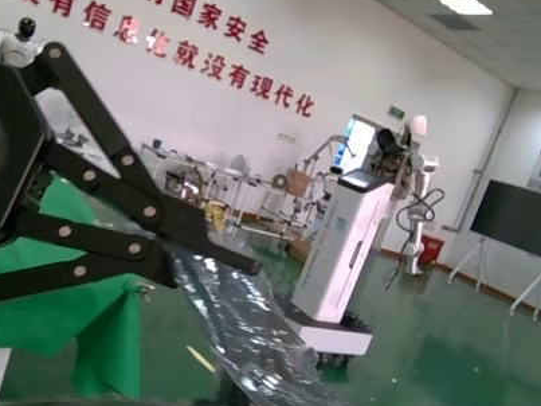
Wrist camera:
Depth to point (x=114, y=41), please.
5.28 m
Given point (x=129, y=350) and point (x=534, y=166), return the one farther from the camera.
Point (x=534, y=166)
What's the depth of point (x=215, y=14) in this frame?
5.63 m
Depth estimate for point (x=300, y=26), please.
6.07 m
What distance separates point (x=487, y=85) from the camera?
7.38 m
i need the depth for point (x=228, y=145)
6.03 m
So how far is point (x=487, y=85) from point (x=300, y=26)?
2.98 m
